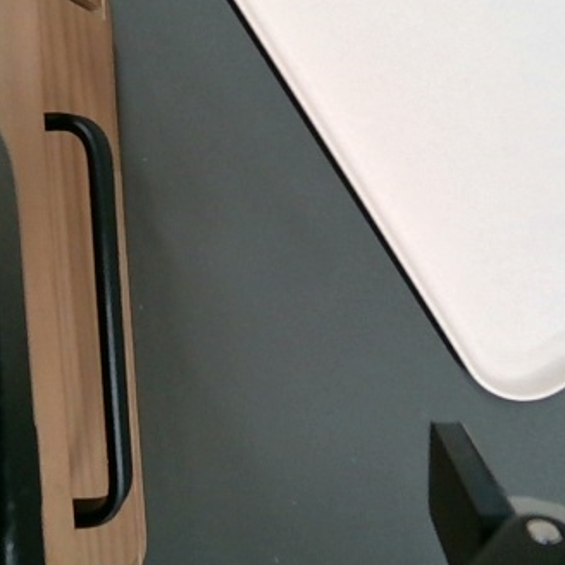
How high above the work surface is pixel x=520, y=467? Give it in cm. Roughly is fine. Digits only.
0

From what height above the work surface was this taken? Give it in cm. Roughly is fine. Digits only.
38

